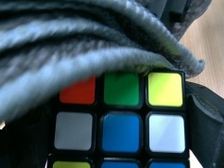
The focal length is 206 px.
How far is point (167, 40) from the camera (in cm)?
8.6
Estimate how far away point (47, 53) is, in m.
0.063
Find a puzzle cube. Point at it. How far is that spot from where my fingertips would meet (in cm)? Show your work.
Where the fingertips would meet: at (122, 104), depth ≈ 11.2 cm
Puzzle cube: at (118, 140), depth ≈ 8.2 cm
Ahead = object depth − fingertip depth = 8.2 − 11.2 = -3.0 cm
Right of the fingertips ≈ -0.4 cm
Down from the fingertips ≈ 1.4 cm
Total distance = √(ahead² + right² + down²) = √((-3.0)² + (-0.4)² + 1.4²) = 3.3 cm
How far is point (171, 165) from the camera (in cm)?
8.0
